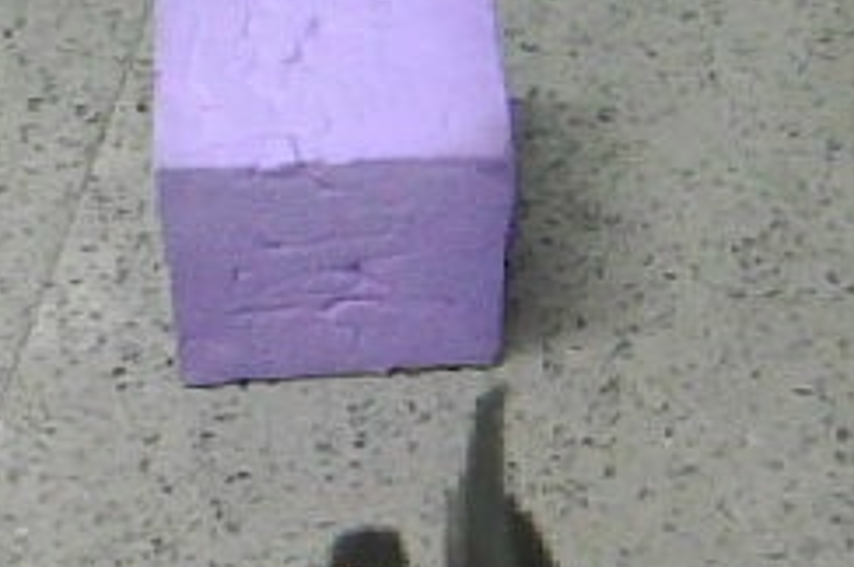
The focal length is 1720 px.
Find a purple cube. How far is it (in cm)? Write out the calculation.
Position in the image: (330, 82)
Edge pixels: (155, 154), (508, 146)
Size in the image = √((508 − 155)² + (154 − 146)²) = 353 px
Actual size ≈ 5.6 cm
Depth = focal length × actual size ÷ size in the image = 1720 × 5.6 ÷ 353 = 27.3 cm
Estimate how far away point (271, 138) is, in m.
0.276
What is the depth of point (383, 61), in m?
0.288
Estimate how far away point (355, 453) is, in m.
0.305
